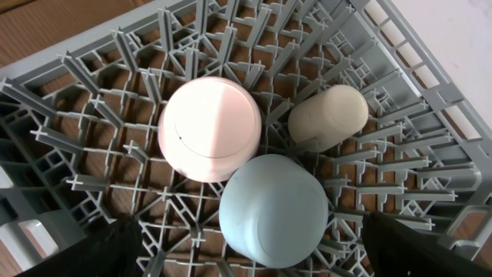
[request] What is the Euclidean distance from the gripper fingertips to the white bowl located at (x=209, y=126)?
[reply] 16.4 cm.
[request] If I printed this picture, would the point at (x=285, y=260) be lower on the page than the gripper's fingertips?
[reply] Yes.
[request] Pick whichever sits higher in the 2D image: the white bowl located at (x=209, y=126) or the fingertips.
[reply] The white bowl located at (x=209, y=126).
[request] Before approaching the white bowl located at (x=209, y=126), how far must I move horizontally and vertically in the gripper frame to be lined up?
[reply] Left 3.8 cm, down 2.6 cm.
